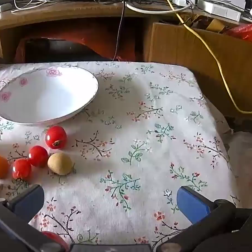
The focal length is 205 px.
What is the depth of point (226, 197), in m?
0.210
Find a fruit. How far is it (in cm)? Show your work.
Pixel: (60, 164)
Edges: (51, 154), (70, 173)
Apparent size = √((70 - 51)² + (173 - 154)²) = 27 px
Real size ≈ 3.2 cm
Depth = focal length · real size / apparent size = 205 · 3.2 / 27 = 24.3 cm
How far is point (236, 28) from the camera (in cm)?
37.7
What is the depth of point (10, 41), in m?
0.497
